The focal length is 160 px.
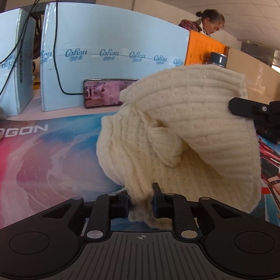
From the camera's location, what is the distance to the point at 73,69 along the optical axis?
34.5 centimetres

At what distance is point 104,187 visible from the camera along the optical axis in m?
0.175

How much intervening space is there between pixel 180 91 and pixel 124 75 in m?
0.321

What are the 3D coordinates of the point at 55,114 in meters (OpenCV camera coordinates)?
(-0.204, -0.063, 0.347)

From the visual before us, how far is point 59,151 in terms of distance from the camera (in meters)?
0.221

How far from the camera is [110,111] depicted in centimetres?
38.5

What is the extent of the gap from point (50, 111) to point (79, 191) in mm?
282

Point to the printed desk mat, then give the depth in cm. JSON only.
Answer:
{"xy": [34, 163], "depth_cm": 18.9}

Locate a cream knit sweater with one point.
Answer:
(185,133)

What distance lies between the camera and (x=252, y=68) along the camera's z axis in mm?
560

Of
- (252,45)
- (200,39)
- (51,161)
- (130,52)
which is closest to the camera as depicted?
(51,161)

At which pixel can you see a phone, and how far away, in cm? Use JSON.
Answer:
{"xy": [103, 92], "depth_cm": 40.4}

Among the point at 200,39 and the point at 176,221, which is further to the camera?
the point at 200,39

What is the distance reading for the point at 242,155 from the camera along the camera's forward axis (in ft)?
0.434

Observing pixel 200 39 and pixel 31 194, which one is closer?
pixel 31 194

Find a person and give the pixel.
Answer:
(206, 21)

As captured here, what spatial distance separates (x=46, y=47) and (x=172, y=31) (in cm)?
38.5

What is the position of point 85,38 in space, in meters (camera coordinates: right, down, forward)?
(-0.134, -0.249, 0.319)

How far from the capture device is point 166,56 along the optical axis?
478 millimetres

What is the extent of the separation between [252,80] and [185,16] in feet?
14.838

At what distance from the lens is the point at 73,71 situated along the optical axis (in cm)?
34.6
